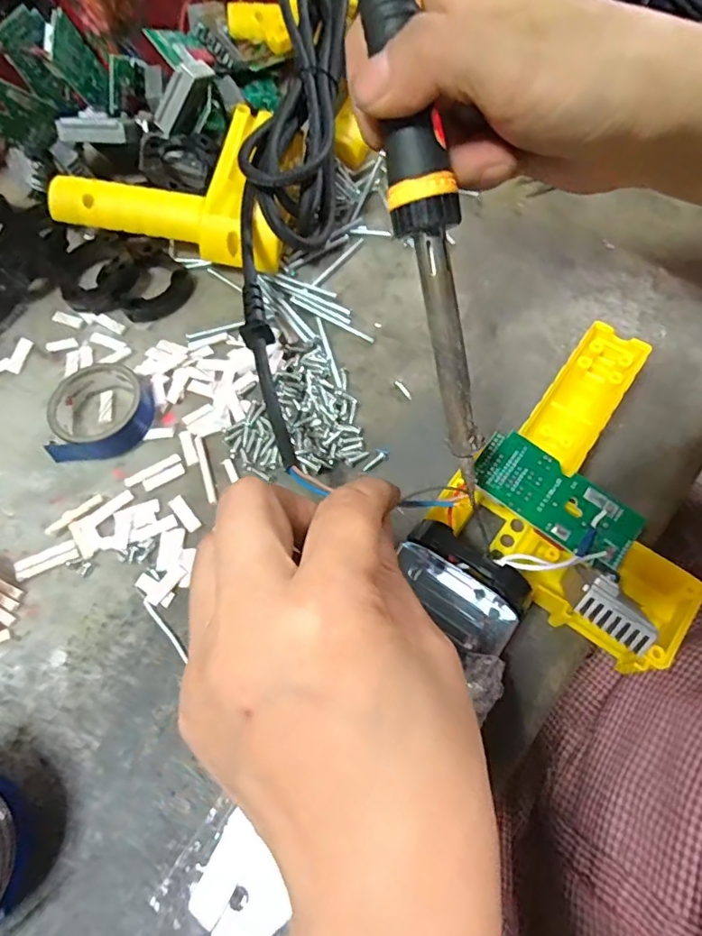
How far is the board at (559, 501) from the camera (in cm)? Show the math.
Opposite edges: (482, 449), (627, 550)
Actual size ≈ 8.1 cm
Size in pixels = √((627 − 482)² + (550 − 449)²) = 177 px
Focal length ≈ 540 px
Distance from the camera = focal length × actual size ÷ size in pixels = 540 × 8.1 ÷ 177 = 24.7 cm
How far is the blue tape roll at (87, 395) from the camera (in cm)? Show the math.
Opposite edges: (46, 412), (156, 412)
Actual size ≈ 6.2 cm
Size in pixels = 156 − 46 = 110 px
Distance from the camera = focal length × actual size ÷ size in pixels = 540 × 6.2 ÷ 110 = 30.4 cm
